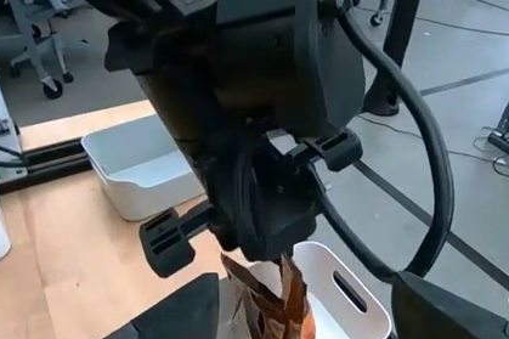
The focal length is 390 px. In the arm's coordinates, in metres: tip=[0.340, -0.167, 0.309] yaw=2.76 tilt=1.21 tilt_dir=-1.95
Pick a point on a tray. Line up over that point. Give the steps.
Tray: pixel (354, 329)
Spot straight below the gripper: below the picture
Offset right in the picture ≈ 0.087 m
Offset up in the picture ≈ 0.174 m
Picture right, in the arm's axes = (cos(yaw), sin(yaw)) = (cos(2.76), sin(2.76)) = (-0.928, 0.372)
Picture up, in the arm's axes = (-sin(yaw), cos(yaw)) = (-0.372, -0.928)
Move = offset right * picture right + offset up * picture up = 0.087 * (-0.928, 0.372) + 0.174 * (-0.372, -0.928) = (-0.145, -0.129) m
Target = tip + move = (0.340, -0.167) + (-0.145, -0.129) = (0.195, -0.296) m
Length of the move = sqrt((-0.145)^2 + (-0.129)^2) = 0.194 m
Lined up before the move (within 0.02 m)? 0.194 >= 0.02, so no
